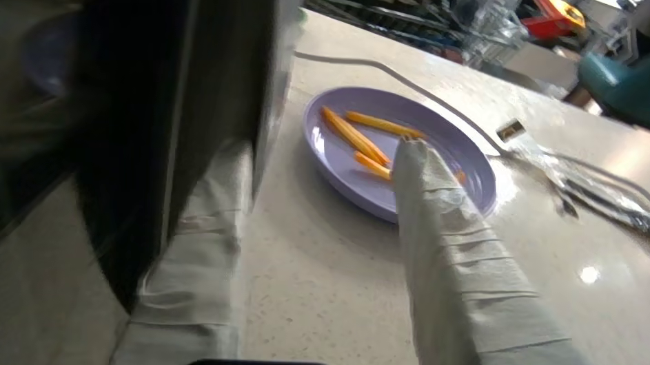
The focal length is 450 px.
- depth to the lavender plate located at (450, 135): 20.1 inches.
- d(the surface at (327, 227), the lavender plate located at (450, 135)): 8.6 inches.
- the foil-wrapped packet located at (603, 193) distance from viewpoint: 21.7 inches.
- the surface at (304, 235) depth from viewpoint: 13.8 inches.
